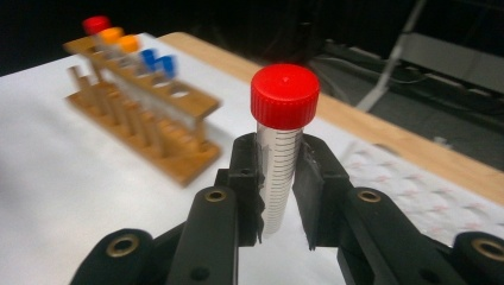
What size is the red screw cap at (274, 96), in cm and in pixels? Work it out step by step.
Actual size ~ 1.7 cm
Edges: (251, 96), (317, 96)
Size in the image = 317 - 251 = 66 px
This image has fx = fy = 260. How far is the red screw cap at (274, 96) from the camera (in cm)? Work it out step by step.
Depth = focal length * actual size / size in the image = 260 * 1.7 / 66 = 6.7 cm
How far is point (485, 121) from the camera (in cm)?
149.3
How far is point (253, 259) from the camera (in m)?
0.241
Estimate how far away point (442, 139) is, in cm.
135.0
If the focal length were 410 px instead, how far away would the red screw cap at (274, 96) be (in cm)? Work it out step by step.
Depth = focal length * actual size / size in the image = 410 * 1.7 / 66 = 10.6 cm
